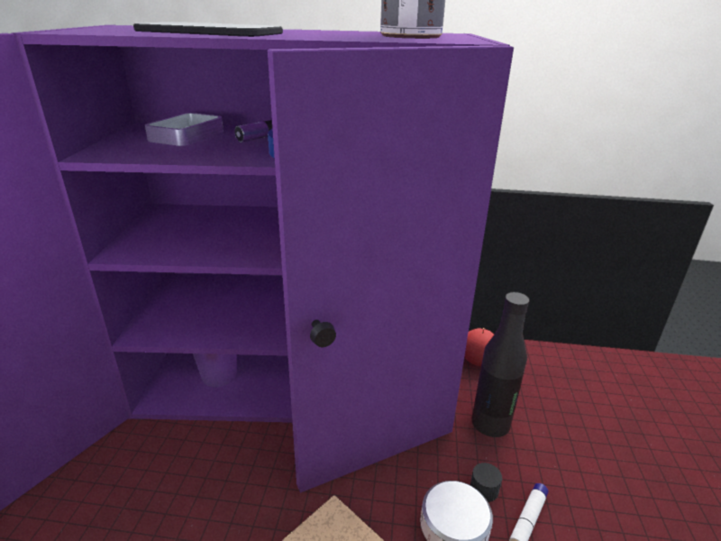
Q1. Is the can @ (455, 513) less than 100 cm away from where the picture was taken? (Y/N)
A1. Y.

Q2. What's the camera depth reading for the phone @ (209, 29) in cm? Round it.
A2. 52

Q3. Could you estimate how far the battery @ (252, 131) is from the camera in cm? Round it.
A3. 64

Q4. Camera-to-cap @ (487, 481) range in cm? Round it.
A4. 62

Q5. Could you estimate how much farther pixel (469, 471) is from the camera than pixel (336, 298) in cm? Round it.
A5. 16

Q6. Which one is more in the foreground, pixel (502, 214) or pixel (331, 282)?
A6. pixel (331, 282)

